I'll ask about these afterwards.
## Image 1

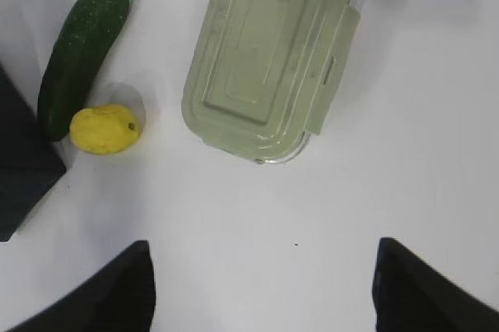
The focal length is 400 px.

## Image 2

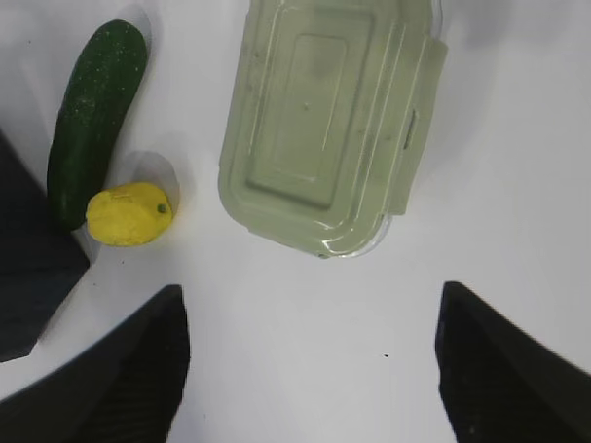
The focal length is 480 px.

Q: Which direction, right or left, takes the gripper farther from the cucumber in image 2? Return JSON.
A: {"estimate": "right"}
